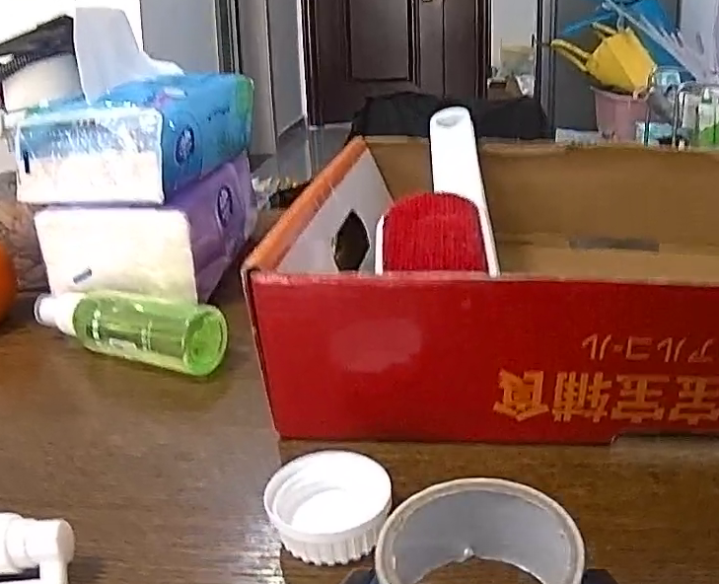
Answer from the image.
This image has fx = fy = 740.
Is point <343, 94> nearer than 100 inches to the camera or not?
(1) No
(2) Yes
(1)
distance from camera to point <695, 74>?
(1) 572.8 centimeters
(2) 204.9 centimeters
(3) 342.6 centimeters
(2)
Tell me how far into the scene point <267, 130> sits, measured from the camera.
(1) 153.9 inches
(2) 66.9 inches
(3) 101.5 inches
(1)
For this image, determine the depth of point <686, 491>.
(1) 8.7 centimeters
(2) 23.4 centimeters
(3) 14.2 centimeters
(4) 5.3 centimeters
(2)
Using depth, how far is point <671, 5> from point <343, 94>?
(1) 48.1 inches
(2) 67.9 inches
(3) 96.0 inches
(3)
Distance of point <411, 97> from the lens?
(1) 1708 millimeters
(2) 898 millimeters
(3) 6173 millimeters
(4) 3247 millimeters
(1)
